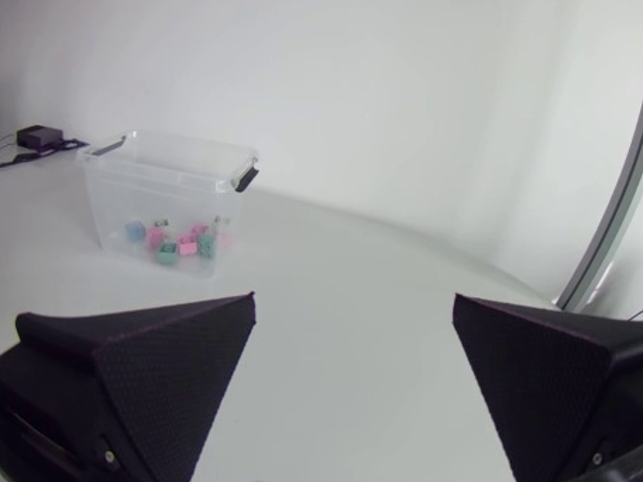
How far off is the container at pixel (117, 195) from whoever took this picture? 16.4in
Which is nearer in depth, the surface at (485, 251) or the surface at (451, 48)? the surface at (451, 48)
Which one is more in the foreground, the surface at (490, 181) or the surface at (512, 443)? the surface at (512, 443)
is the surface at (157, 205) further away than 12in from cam yes
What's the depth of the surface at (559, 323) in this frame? 2.1in
